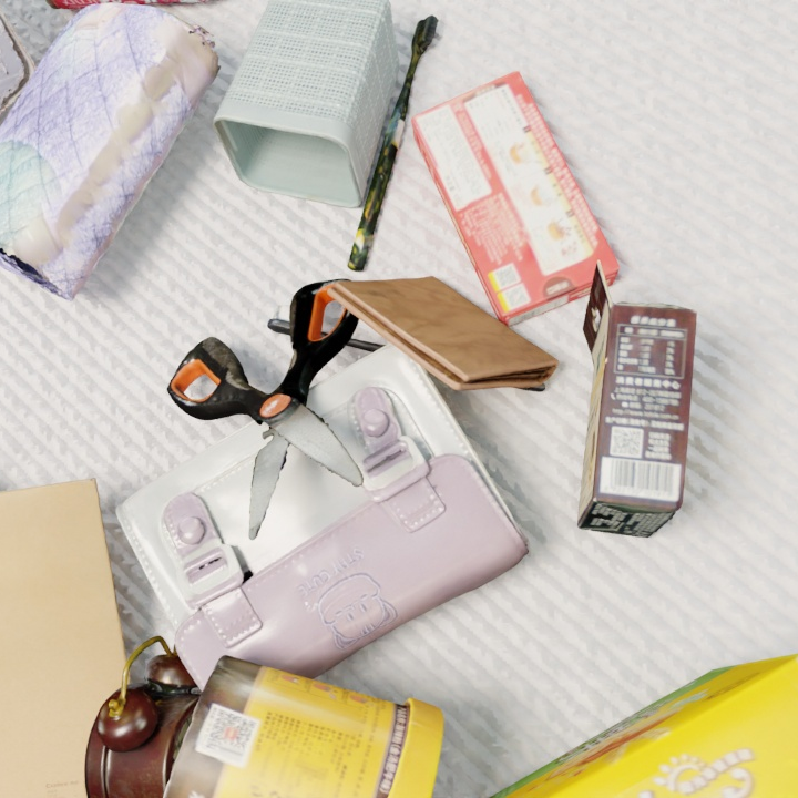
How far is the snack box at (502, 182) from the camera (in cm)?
64.2
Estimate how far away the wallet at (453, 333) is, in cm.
58.5
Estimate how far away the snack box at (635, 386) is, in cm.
55.0
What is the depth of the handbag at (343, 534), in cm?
58.9
